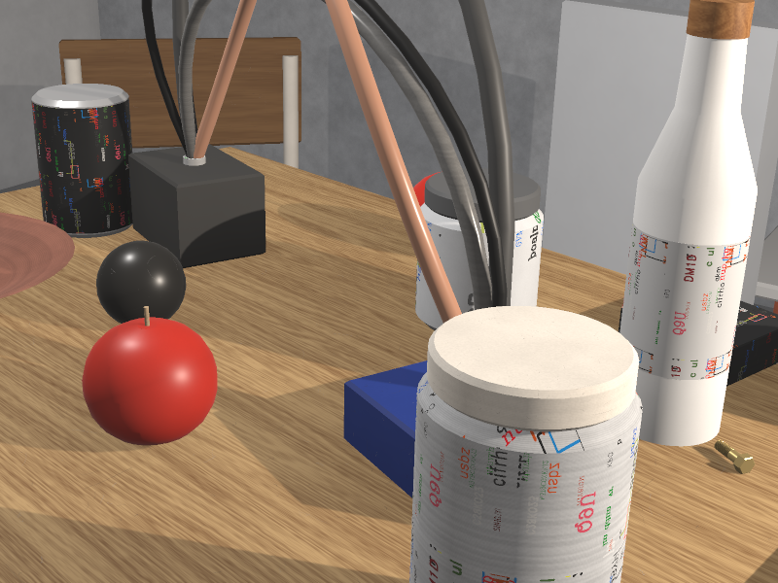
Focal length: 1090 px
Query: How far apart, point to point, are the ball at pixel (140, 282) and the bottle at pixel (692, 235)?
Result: 13.2 inches
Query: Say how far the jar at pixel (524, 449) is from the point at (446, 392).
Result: 1.3 inches
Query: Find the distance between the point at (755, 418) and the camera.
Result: 24.4 inches
